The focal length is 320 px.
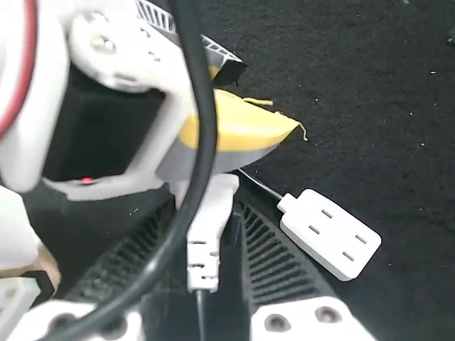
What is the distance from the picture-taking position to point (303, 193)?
0.193 meters

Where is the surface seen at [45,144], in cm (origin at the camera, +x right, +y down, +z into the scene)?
(-3.6, -0.4, 6.5)

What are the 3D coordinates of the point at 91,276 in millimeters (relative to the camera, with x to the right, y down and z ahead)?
(-35, 29, 85)

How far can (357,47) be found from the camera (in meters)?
0.249

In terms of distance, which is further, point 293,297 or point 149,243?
point 149,243

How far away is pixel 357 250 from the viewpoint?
175 millimetres

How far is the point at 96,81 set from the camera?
0.061m

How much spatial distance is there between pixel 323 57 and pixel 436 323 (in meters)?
0.188

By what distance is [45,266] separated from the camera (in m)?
0.180

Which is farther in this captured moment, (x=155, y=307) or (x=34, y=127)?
(x=155, y=307)

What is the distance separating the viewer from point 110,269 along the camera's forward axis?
8.8 cm

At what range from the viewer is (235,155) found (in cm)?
10.0

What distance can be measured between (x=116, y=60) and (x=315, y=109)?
0.190 m

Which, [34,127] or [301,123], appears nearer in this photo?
[34,127]

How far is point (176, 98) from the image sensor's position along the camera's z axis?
0.239 feet

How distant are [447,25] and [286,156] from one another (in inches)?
7.10

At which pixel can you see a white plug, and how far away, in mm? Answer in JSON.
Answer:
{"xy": [206, 230], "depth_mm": 116}

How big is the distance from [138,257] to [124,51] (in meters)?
0.060
